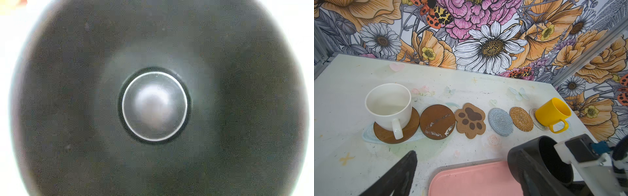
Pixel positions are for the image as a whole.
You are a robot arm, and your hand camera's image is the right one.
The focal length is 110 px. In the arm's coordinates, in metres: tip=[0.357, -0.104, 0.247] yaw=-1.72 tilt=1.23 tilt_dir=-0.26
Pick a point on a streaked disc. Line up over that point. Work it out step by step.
Streaked disc: pixel (437, 121)
Where the gripper would land: (437, 187)
Error right in the picture ≈ -0.025 m
Error up in the picture ≈ 0.149 m
Picture right, in the arm's axes = (cos(yaw), sin(yaw)) = (cos(-1.72), sin(-1.72)) = (-0.149, -0.989)
Picture up, in the arm's axes = (-sin(yaw), cos(yaw)) = (0.989, -0.149)
Move = error right × picture right + error up × picture up = -0.025 × (-0.149, -0.989) + 0.149 × (0.989, -0.149) = (0.151, 0.003) m
New position = tip + move = (0.357, -0.104) + (0.151, 0.003) = (0.508, -0.101) m
Distance to move = √(0.151² + 0.003²) = 0.151 m
Already lined up (within 0.02 m)? 0.151 ≥ 0.02, so no
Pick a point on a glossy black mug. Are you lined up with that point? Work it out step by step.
Glossy black mug: pixel (530, 147)
Where the gripper would land: (437, 187)
Error right in the picture ≈ 0.170 m
Error up in the picture ≈ 0.053 m
Picture right, in the arm's axes = (cos(yaw), sin(yaw)) = (cos(-1.72), sin(-1.72)) = (-0.149, -0.989)
Picture up, in the arm's axes = (-sin(yaw), cos(yaw)) = (0.989, -0.149)
Move = error right × picture right + error up × picture up = 0.170 × (-0.149, -0.989) + 0.053 × (0.989, -0.149) = (0.027, -0.176) m
New position = tip + move = (0.357, -0.104) + (0.027, -0.176) = (0.384, -0.280) m
Distance to move = √(0.027² + (-0.176)²) = 0.178 m
Lined up (within 0.02 m)? 0.178 ≥ 0.02, so no
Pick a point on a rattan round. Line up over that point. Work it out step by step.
Rattan round: pixel (521, 118)
Where the gripper would land: (437, 187)
Error right in the picture ≈ 0.312 m
Error up in the picture ≈ 0.216 m
Picture right, in the arm's axes = (cos(yaw), sin(yaw)) = (cos(-1.72), sin(-1.72)) = (-0.149, -0.989)
Picture up, in the arm's axes = (-sin(yaw), cos(yaw)) = (0.989, -0.149)
Move = error right × picture right + error up × picture up = 0.312 × (-0.149, -0.989) + 0.216 × (0.989, -0.149) = (0.167, -0.341) m
New position = tip + move = (0.357, -0.104) + (0.167, -0.341) = (0.524, -0.445) m
Distance to move = √(0.167² + (-0.341)²) = 0.380 m
Already lined up (within 0.02 m)? 0.380 ≥ 0.02, so no
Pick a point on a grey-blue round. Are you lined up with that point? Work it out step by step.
Grey-blue round: pixel (500, 121)
Where the gripper would land: (437, 187)
Error right in the picture ≈ 0.206 m
Error up in the picture ≈ 0.187 m
Picture right, in the arm's axes = (cos(yaw), sin(yaw)) = (cos(-1.72), sin(-1.72)) = (-0.149, -0.989)
Picture up, in the arm's axes = (-sin(yaw), cos(yaw)) = (0.989, -0.149)
Move = error right × picture right + error up × picture up = 0.206 × (-0.149, -0.989) + 0.187 × (0.989, -0.149) = (0.154, -0.232) m
New position = tip + move = (0.357, -0.104) + (0.154, -0.232) = (0.511, -0.336) m
Distance to move = √(0.154² + (-0.232)²) = 0.278 m
Lined up (within 0.02 m)? 0.278 ≥ 0.02, so no
